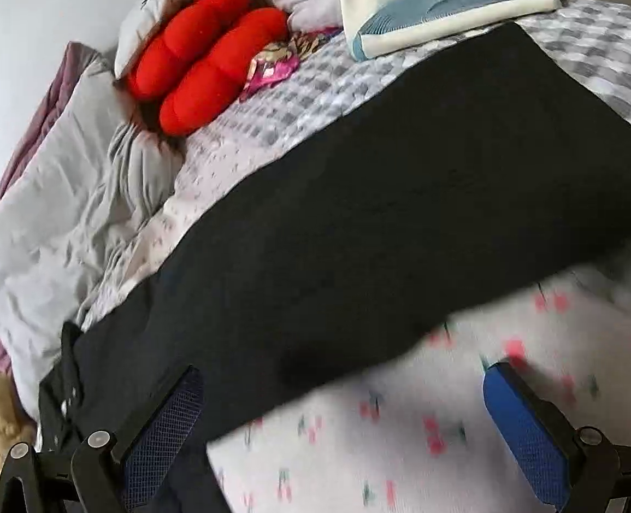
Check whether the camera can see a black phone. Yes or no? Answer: No
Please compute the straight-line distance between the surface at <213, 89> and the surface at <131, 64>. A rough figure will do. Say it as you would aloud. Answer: Twenty-three centimetres
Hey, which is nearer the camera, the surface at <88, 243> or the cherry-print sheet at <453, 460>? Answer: The cherry-print sheet at <453, 460>
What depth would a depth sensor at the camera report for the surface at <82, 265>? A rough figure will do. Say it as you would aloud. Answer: Fifty-eight centimetres
